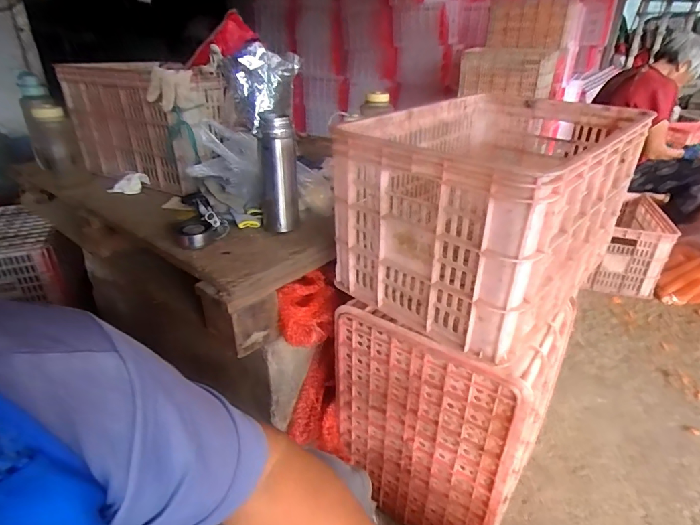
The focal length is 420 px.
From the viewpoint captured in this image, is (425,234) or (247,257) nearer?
(425,234)

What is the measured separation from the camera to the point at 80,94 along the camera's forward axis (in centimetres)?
104.6

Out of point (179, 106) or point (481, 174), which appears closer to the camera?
point (481, 174)

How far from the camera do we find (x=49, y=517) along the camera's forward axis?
0.621 feet

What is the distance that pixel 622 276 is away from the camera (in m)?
1.619

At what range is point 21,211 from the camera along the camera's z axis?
1.663 meters

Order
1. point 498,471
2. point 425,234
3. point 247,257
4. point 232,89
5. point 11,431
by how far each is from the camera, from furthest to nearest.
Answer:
point 232,89 > point 247,257 > point 498,471 > point 425,234 > point 11,431

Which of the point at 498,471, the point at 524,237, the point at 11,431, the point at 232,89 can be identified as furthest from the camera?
the point at 232,89

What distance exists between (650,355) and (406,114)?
3.968 ft

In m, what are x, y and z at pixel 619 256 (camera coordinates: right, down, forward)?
(1.012, -0.024, 1.583)

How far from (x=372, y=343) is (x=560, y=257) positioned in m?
0.324

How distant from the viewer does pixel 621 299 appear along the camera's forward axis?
5.296ft

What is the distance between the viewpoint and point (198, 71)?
2.959 ft

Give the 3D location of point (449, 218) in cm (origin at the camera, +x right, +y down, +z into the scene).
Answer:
(12.9, -5.7, 54.5)

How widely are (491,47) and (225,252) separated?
2232 mm

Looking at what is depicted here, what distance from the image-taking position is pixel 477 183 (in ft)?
1.656

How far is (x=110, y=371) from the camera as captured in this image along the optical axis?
0.226 metres

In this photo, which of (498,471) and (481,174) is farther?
(498,471)

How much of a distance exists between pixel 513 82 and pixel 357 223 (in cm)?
203.5

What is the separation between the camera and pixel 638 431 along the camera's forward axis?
1086 millimetres

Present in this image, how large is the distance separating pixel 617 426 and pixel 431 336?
0.792 meters

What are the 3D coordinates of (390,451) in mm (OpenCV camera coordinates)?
(79, 364, 814)

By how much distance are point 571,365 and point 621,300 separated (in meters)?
0.493
